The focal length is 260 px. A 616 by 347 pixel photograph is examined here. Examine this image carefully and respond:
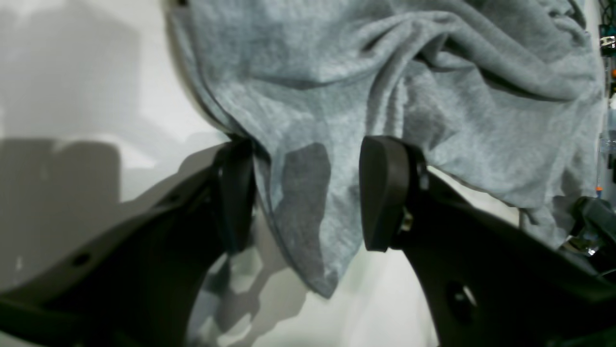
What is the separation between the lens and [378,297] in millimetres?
159

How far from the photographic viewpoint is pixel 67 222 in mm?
84

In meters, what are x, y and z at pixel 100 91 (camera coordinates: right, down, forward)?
(-0.069, -0.028, 0.084)

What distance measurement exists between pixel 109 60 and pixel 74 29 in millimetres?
12

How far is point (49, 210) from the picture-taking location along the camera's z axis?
3.20 inches

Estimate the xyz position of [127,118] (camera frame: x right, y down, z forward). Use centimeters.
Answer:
(-6.3, -2.0, 8.9)

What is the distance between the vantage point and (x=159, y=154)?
0.095 metres

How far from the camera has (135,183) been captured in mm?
92

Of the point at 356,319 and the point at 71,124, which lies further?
the point at 356,319

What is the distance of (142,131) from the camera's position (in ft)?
0.300

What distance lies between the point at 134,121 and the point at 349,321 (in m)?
0.144

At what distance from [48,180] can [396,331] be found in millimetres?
197

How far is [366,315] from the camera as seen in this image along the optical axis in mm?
156

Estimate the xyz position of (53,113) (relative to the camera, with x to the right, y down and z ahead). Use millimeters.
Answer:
(-80, -19, 79)

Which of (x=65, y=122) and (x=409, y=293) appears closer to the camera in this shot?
(x=65, y=122)

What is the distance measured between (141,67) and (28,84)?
0.030m

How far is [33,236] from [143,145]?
0.042 m

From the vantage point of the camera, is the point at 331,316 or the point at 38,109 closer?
the point at 38,109

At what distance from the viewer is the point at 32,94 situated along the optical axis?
7.6 centimetres

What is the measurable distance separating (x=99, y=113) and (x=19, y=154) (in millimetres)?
24

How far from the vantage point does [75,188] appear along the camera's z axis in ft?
0.275
